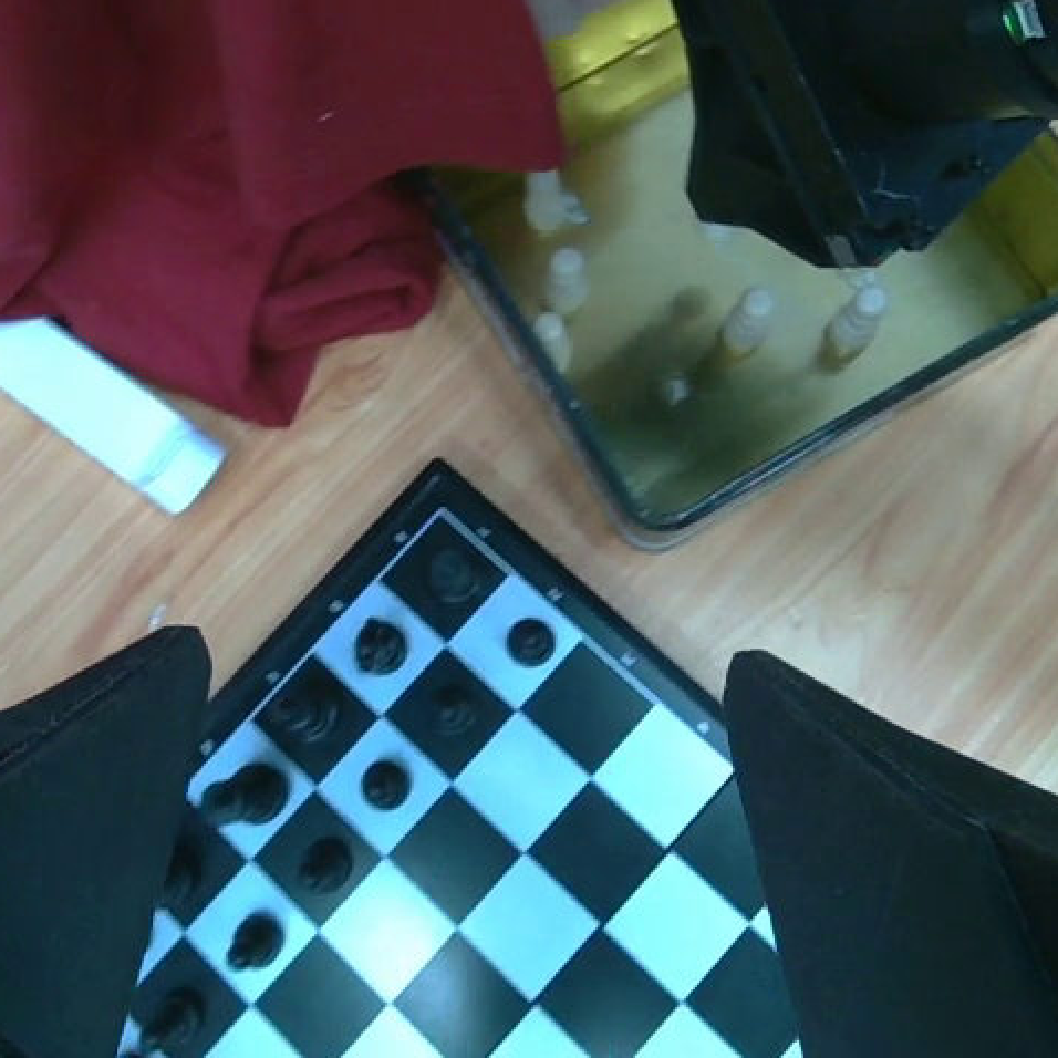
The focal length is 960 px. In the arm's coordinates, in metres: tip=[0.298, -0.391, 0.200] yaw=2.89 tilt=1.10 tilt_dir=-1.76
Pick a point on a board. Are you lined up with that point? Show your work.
Board: at (516, 915)
Going straight down, the gripper lands at: (525, 705)
Gap right in the image ≈ -0.002 m
Gap up in the image ≈ -0.065 m
Image right, in the arm's axes = (cos(yaw), sin(yaw)) = (cos(2.89), sin(2.89)) = (-0.969, 0.249)
Image up, in the arm's axes = (-sin(yaw), cos(yaw)) = (-0.249, -0.969)
Move = gap right × image right + gap up × image up = -0.002 × (-0.969, 0.249) + (-0.065) × (-0.249, -0.969) = (0.018, 0.062) m
New position = tip + move = (0.298, -0.391) + (0.018, 0.062) = (0.316, -0.329) m
Length of the move = √(0.018² + 0.062²) = 0.065 m
Lined up (within 0.02 m)? 0.065 ≥ 0.02, so no
